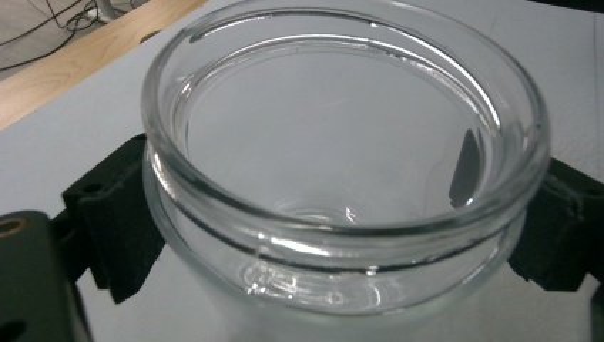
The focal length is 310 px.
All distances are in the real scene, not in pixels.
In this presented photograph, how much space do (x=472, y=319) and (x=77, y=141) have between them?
26.9 cm

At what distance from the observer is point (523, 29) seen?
1.088 feet

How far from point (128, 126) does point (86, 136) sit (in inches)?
1.15

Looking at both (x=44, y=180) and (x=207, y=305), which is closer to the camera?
(x=207, y=305)

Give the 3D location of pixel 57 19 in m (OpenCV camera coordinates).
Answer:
(-1.310, -0.815, 1.645)

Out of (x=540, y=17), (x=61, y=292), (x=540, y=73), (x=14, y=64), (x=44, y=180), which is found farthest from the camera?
(x=14, y=64)

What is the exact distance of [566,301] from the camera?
159 mm

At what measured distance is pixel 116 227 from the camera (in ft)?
0.224

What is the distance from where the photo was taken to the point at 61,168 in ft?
0.666

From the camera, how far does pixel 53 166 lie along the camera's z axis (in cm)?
20.4

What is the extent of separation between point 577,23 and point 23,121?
1.767ft

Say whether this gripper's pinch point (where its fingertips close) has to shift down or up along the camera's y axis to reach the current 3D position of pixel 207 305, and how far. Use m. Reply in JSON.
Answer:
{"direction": "down", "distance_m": 0.072}

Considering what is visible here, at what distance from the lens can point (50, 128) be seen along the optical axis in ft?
0.732

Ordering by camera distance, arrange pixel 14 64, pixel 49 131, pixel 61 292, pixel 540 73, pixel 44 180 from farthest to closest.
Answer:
pixel 14 64, pixel 540 73, pixel 49 131, pixel 44 180, pixel 61 292

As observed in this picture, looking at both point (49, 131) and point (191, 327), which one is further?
point (49, 131)

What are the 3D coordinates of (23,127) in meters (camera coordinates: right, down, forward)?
(-0.203, -0.032, 0.223)

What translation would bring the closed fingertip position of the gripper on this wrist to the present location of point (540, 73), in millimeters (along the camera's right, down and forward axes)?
(215, -85, 174)

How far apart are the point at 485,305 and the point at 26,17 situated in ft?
7.628

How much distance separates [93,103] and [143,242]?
216mm

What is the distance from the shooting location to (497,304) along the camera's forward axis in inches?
6.19

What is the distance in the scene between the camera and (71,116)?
0.231 metres

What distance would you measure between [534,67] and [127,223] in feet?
1.162

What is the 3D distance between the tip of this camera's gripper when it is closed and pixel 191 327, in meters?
0.107

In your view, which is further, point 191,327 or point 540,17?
point 540,17

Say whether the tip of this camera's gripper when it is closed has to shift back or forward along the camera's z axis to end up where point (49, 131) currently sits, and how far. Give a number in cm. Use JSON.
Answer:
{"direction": "forward", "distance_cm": 11.4}

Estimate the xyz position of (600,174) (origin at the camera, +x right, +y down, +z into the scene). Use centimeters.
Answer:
(20.3, 0.2, 20.9)

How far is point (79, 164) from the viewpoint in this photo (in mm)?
205
